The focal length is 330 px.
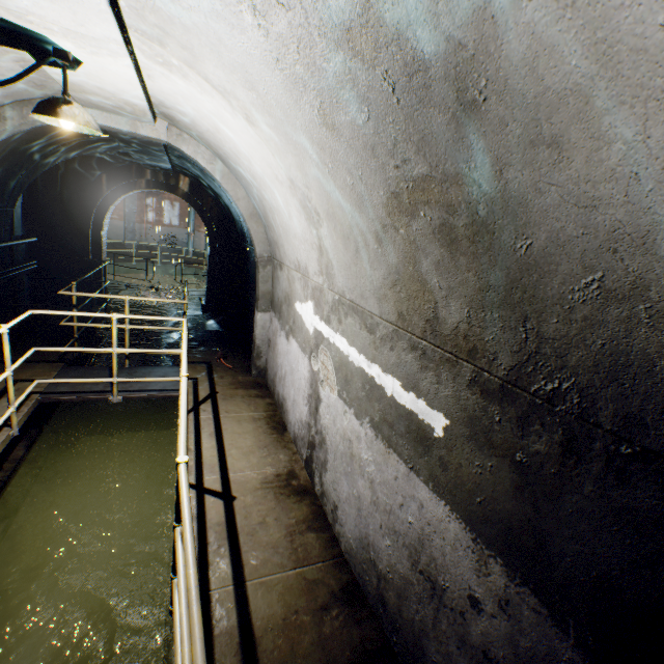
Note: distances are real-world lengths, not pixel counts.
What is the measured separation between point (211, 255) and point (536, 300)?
12.1 metres

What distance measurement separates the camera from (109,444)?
529 cm

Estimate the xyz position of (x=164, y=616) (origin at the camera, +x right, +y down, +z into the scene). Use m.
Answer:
(-1.61, 2.74, 3.20)

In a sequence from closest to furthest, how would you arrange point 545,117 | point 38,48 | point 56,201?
point 545,117
point 38,48
point 56,201

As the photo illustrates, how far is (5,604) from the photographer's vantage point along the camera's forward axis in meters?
3.08

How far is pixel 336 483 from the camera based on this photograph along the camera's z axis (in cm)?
324

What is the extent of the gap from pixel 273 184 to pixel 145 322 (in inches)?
372

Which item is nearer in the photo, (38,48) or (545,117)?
(545,117)

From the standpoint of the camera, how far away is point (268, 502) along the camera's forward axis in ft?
11.4

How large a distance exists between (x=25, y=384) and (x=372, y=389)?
5.18 metres

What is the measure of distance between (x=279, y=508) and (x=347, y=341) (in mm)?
1895

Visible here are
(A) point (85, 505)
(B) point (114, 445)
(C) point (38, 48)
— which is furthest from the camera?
(B) point (114, 445)

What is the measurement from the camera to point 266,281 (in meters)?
5.73

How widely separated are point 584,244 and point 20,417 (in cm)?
568

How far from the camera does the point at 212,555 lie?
9.27 ft

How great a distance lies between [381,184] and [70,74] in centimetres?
334

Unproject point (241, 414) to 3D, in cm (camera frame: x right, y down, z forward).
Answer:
(-136, 123, 496)

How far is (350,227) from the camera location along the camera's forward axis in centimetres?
238

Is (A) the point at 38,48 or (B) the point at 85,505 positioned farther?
(B) the point at 85,505

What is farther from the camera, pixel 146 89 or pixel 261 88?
pixel 146 89

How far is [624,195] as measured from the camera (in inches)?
35.0

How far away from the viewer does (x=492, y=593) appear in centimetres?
170

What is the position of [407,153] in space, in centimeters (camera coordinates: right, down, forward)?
(33, -78, 146)
